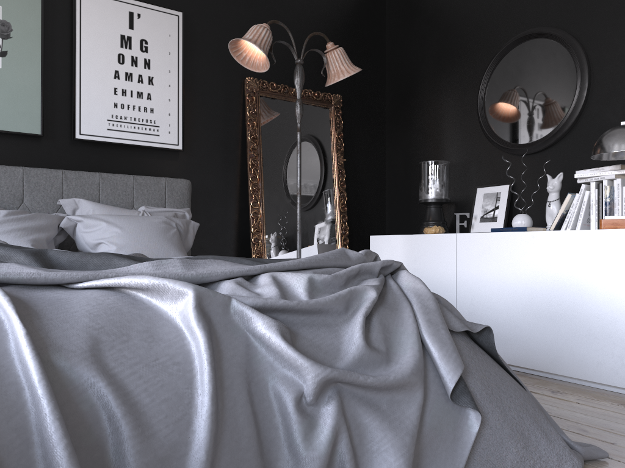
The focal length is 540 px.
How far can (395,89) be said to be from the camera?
5244 mm

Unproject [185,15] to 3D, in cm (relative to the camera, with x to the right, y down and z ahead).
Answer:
(-98, -178, 420)

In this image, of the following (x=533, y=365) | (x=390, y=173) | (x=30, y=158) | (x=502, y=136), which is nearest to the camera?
(x=533, y=365)

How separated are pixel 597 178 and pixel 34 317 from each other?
3166mm

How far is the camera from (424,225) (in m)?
4.54

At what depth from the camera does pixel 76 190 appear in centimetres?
359

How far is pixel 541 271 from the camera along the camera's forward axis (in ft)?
10.6

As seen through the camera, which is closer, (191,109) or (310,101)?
(191,109)

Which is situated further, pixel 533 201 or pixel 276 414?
pixel 533 201

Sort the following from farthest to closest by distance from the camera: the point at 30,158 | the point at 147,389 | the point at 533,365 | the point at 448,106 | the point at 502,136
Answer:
the point at 448,106, the point at 502,136, the point at 30,158, the point at 533,365, the point at 147,389

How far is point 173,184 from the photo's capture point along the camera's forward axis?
398cm

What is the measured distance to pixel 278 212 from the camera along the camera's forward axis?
4.52 meters

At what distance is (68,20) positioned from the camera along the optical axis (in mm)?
3722

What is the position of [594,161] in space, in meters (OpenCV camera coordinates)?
(1.90, -0.56, 3.63)

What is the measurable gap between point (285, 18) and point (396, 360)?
3895 millimetres

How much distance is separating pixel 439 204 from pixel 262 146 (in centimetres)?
155

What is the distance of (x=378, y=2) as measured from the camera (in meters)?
5.31

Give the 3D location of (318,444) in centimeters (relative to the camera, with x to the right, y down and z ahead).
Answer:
(1, 50, 136)

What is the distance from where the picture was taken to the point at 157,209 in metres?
3.84

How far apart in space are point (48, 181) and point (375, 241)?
247cm

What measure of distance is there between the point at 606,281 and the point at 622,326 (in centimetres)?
25

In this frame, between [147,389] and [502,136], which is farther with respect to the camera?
[502,136]

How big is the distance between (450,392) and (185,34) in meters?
3.60
